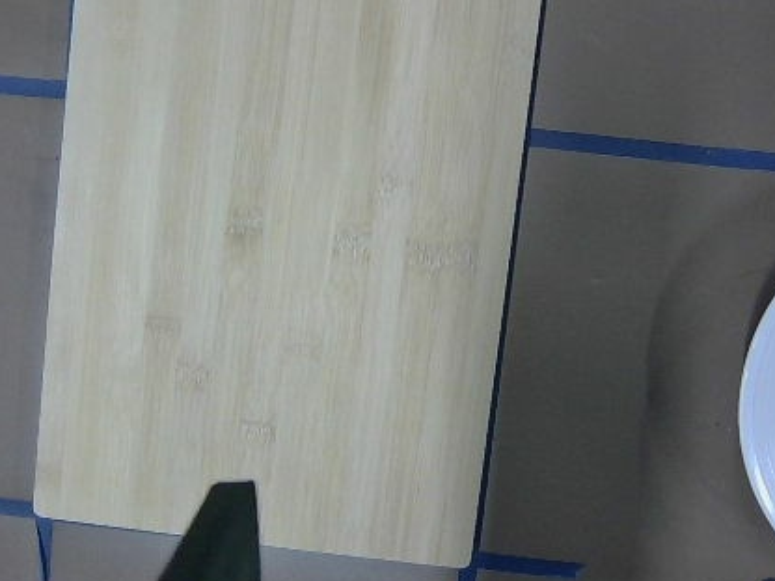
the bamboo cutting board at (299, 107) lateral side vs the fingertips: left
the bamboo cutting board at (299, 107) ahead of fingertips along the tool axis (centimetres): 30.3
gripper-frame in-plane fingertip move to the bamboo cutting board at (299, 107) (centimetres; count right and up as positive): -9.2, 6.9
